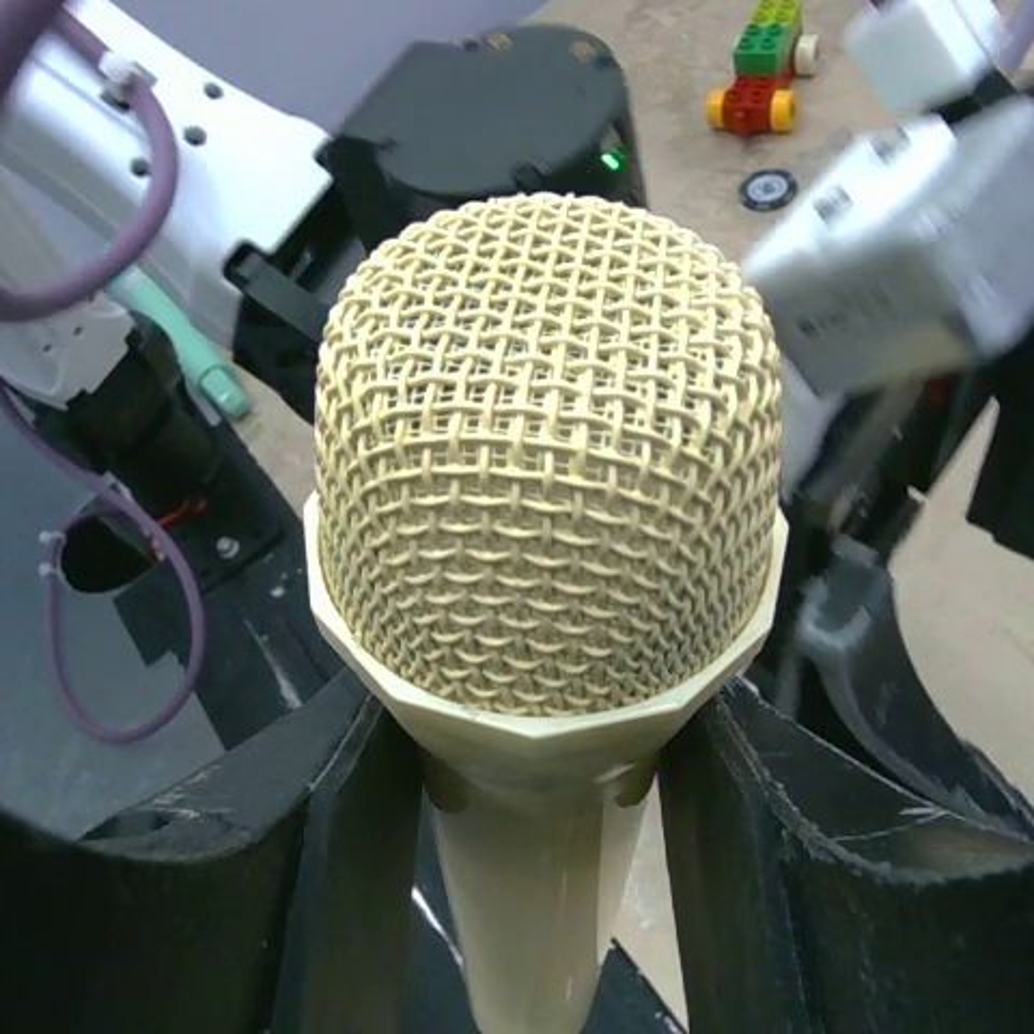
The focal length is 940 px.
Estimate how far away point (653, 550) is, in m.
0.07
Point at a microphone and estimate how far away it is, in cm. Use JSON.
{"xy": [550, 528], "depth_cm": 7.2}
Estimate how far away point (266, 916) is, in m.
0.07
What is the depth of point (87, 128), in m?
0.26
